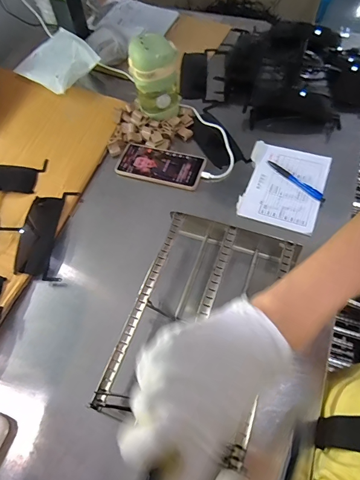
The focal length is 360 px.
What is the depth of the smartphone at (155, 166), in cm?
68.9
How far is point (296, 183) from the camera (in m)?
0.645
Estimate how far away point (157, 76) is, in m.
0.654
